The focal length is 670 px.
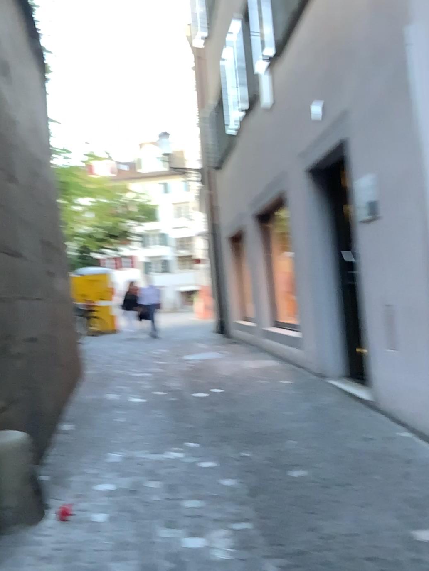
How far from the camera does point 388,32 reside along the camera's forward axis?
4087 millimetres

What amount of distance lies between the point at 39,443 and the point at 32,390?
1.23ft

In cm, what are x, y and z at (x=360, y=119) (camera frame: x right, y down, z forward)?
(92, -105, 424)

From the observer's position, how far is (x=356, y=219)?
166 inches

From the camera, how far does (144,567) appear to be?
2758 mm

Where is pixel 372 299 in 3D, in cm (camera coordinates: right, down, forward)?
(97, 9, 414)

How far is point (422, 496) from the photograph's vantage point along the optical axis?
3376 mm

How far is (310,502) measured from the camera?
3.36 metres

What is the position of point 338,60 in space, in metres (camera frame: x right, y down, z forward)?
(0.83, -1.51, 4.48)

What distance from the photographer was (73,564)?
110 inches

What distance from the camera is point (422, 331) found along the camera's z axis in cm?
415

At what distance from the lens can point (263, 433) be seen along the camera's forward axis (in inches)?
186

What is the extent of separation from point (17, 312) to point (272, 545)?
1917 mm

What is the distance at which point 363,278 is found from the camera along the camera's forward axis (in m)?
4.21
